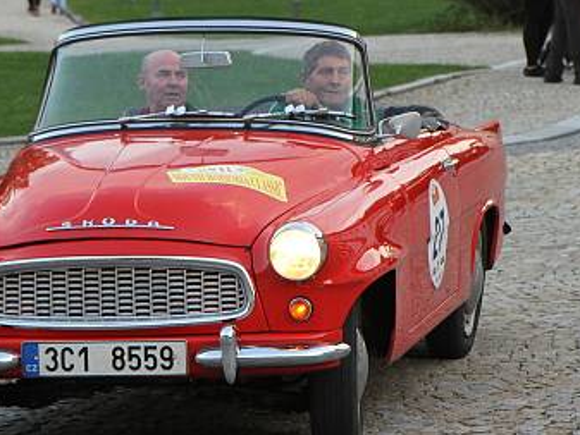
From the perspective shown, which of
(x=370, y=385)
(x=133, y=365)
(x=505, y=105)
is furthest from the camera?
(x=505, y=105)

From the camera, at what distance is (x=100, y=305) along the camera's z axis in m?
7.13

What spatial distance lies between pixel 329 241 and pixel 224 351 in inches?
20.0

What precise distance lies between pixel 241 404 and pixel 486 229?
6.04 feet

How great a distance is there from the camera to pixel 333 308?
7.15 metres

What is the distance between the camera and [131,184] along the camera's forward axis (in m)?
7.47

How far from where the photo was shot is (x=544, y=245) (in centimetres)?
1211

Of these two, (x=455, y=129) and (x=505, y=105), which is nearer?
(x=455, y=129)

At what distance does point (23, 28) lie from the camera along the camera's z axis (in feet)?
104

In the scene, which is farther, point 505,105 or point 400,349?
point 505,105

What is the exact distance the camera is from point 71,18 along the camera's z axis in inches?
1337

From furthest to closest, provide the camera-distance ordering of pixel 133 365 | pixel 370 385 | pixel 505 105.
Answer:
pixel 505 105 → pixel 370 385 → pixel 133 365

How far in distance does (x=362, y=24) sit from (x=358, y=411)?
75.9 ft

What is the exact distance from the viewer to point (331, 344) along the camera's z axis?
7131mm

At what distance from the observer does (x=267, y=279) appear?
711 centimetres

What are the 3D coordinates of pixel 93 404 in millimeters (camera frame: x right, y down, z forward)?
(-714, 683, 8404)

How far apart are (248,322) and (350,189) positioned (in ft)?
2.67

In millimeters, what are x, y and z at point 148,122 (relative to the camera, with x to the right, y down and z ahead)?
(-516, -346, 8378)

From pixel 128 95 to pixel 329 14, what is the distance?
2354 centimetres

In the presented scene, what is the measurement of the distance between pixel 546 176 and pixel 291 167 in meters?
7.26

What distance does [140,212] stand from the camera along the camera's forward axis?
7.26 metres

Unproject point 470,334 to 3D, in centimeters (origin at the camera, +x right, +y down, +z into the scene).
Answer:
(74, 48, 933)

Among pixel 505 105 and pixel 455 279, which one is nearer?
pixel 455 279
